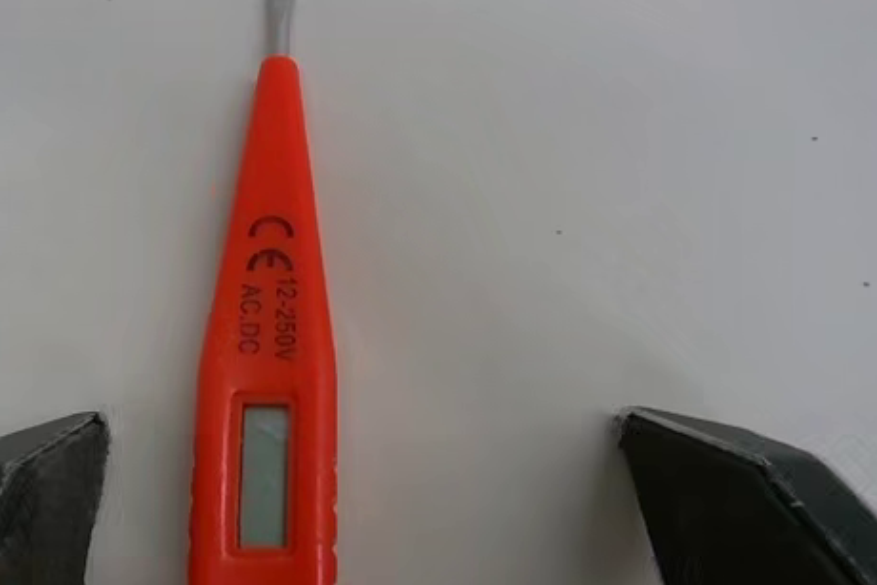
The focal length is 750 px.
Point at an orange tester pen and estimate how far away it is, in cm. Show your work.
Location: (265, 502)
Endpoints: (197, 413), (334, 413)
Apparent size = 334 - 197 = 137 px
Real size: about 1.6 cm
Depth = focal length * real size / apparent size = 750 * 1.6 / 137 = 8.8 cm
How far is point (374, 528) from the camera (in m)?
0.09
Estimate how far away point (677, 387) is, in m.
0.10
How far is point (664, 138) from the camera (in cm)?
10.6
